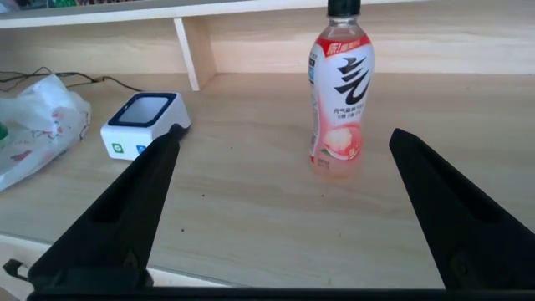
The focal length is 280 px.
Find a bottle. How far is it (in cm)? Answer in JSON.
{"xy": [343, 58], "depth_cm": 25.3}
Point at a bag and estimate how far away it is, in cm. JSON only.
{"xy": [45, 116], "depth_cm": 53.7}
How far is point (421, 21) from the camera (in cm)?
47.9
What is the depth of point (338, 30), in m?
0.253
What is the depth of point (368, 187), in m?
0.329
